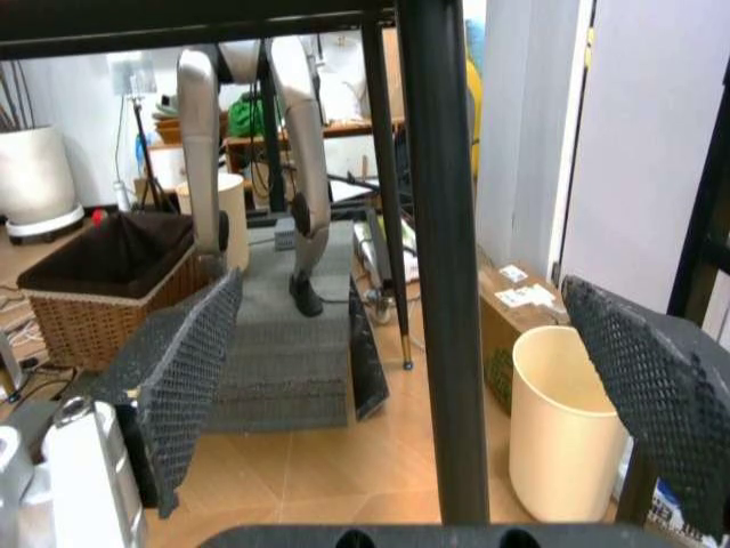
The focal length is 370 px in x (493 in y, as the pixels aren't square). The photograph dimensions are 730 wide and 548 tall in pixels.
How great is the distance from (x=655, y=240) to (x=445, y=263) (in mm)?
687

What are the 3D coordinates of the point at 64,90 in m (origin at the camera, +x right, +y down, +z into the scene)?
(-1.871, -0.866, 2.284)

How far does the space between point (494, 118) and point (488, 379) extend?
33.66 inches

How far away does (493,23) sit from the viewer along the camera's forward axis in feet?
4.822

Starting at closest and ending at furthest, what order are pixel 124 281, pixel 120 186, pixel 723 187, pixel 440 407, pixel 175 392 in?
1. pixel 175 392
2. pixel 440 407
3. pixel 723 187
4. pixel 124 281
5. pixel 120 186

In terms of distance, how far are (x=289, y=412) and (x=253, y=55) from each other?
27.66 inches

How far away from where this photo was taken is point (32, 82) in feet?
7.366

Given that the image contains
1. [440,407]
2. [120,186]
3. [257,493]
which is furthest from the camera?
[120,186]

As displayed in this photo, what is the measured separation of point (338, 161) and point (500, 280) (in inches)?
51.10

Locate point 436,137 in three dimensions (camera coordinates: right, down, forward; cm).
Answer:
(5.3, -7.4, 26.4)

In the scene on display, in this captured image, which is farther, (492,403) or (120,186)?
(120,186)

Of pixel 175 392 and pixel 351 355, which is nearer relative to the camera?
pixel 175 392

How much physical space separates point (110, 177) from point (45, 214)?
0.425m

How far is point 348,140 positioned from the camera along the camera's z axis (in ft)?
6.992

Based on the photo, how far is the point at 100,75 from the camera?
226.1 cm

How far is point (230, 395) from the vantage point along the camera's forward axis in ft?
3.084

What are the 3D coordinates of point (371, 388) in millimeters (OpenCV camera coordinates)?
(24, 232, 1005)

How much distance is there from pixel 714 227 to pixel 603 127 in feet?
1.390

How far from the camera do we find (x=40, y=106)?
7.535 ft

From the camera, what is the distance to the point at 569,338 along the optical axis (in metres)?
0.786

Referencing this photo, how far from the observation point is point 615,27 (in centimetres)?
78.9

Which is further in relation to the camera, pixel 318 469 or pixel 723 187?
pixel 318 469

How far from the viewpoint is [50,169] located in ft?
6.933
